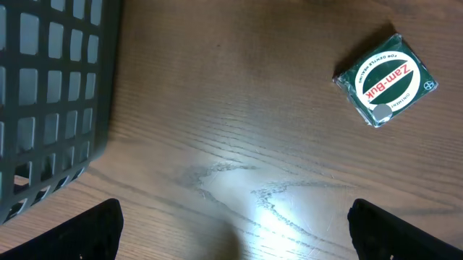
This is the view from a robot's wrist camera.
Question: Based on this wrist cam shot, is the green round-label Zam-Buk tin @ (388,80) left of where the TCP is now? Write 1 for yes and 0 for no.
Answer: 0

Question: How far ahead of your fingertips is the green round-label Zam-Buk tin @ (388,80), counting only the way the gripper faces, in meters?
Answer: The approach depth from the fingertips to the green round-label Zam-Buk tin @ (388,80) is about 0.142 meters.

